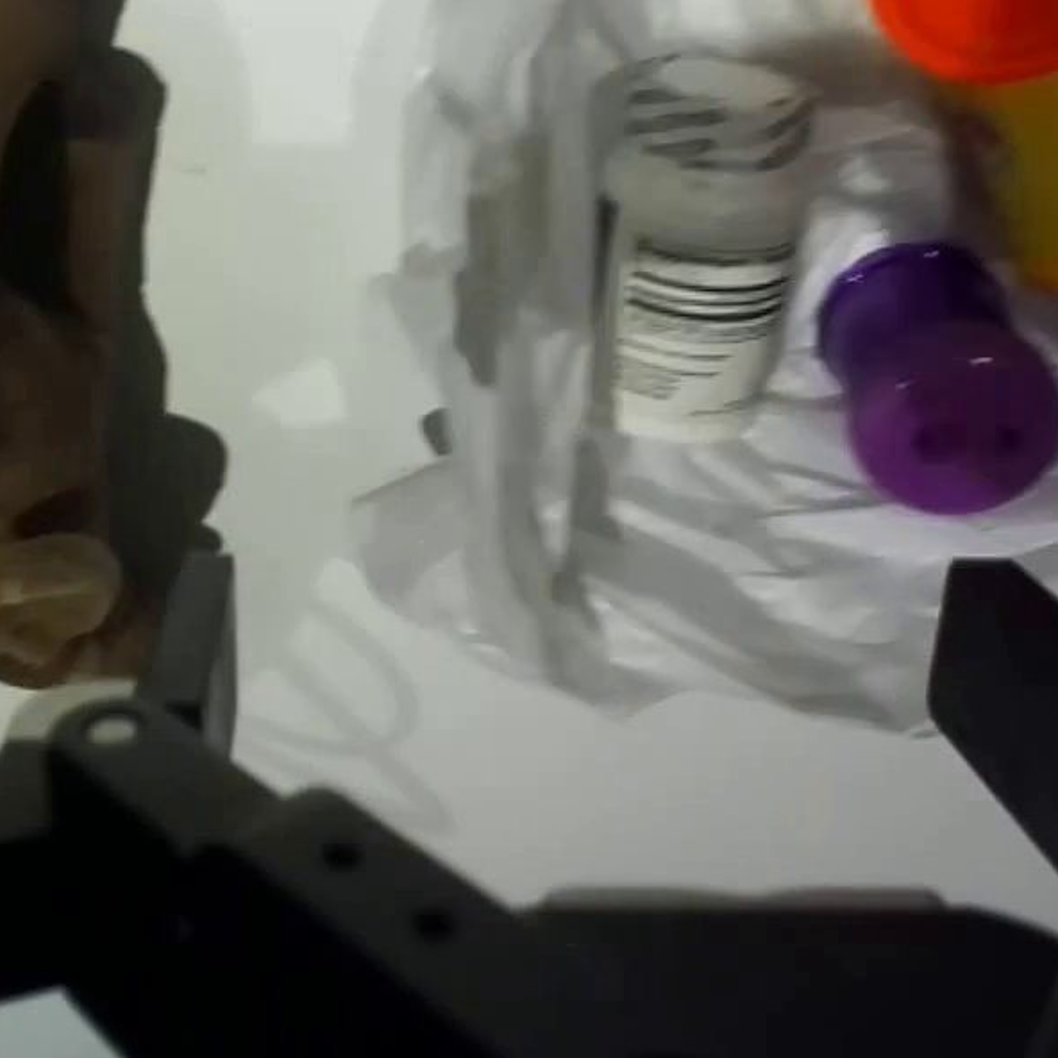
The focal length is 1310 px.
**Tell me how wide the labelled white bottle is. Reply in plain English.**
Just about 4.3 cm.

